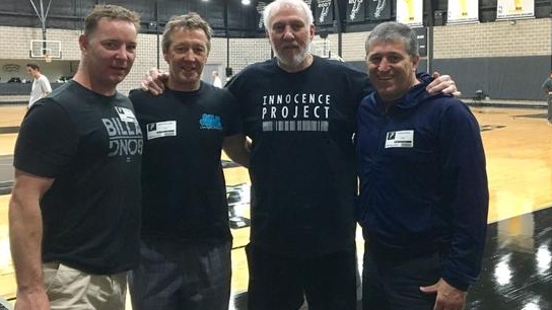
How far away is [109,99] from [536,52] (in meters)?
26.7

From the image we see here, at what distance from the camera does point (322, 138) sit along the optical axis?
2.79 meters

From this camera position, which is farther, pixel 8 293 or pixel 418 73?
pixel 8 293

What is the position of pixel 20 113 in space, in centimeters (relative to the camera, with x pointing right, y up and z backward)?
(-1013, 163, -2364)

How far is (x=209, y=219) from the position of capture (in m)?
2.62

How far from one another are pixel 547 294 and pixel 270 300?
2.66 meters

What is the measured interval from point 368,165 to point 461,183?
410 millimetres

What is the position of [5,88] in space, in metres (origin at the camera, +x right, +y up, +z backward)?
(-13.27, 3.26, -29.23)

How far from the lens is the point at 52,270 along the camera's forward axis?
219cm

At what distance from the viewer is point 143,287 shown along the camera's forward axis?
254cm

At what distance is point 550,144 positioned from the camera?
1403cm

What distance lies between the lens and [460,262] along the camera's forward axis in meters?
2.23

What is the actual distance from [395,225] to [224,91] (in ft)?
3.33

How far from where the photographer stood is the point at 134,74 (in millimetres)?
32434

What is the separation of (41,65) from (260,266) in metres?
31.4

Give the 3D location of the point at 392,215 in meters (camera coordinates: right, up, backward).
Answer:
(0.47, -0.24, -2.41)

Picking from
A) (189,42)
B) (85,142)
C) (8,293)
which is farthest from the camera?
(8,293)

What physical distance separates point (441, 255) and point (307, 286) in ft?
2.54

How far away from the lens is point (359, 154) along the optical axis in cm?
260

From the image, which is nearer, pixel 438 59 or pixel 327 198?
pixel 327 198

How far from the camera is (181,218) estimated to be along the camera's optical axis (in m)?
2.57

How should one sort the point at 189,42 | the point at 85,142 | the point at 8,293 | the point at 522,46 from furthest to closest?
the point at 522,46 → the point at 8,293 → the point at 189,42 → the point at 85,142
